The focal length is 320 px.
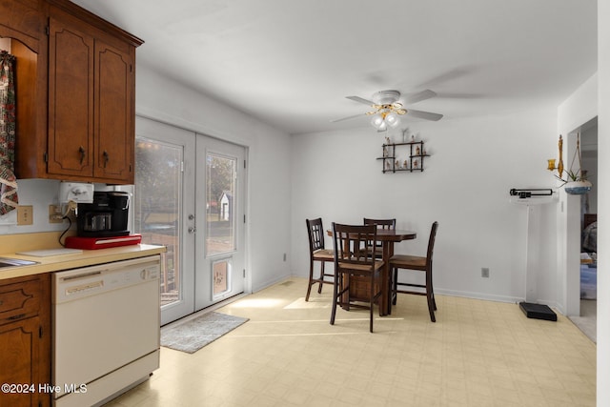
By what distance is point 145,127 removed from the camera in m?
2.87

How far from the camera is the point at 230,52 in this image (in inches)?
98.7

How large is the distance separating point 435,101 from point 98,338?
3.77m

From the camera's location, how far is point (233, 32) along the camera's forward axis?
2.21m

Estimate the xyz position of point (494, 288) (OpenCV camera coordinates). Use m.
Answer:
(2.44, 1.10, 4.10)

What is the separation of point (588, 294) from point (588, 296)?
77 millimetres

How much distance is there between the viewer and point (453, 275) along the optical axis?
4285mm

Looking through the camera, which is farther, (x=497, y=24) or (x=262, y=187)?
(x=262, y=187)

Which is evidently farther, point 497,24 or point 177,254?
point 177,254

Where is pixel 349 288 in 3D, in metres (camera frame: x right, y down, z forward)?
(0.51, 0.98, 3.66)

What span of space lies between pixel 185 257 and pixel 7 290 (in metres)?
1.83

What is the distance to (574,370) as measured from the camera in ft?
7.83

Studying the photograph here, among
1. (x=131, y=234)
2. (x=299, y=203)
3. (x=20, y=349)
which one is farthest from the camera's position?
(x=299, y=203)

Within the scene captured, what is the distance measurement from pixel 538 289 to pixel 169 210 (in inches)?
174

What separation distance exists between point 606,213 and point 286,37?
210cm

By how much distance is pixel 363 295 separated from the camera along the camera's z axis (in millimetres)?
3592

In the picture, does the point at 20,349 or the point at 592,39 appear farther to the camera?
the point at 592,39

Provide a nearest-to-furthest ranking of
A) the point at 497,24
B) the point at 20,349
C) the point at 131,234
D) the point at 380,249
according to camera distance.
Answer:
the point at 20,349
the point at 497,24
the point at 131,234
the point at 380,249

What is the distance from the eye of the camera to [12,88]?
1884 millimetres

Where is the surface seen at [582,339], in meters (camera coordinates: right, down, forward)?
(2.56, 1.26, 2.93)

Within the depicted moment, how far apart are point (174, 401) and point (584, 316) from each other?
4186mm

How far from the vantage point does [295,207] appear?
5352 mm

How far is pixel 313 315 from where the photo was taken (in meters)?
3.50
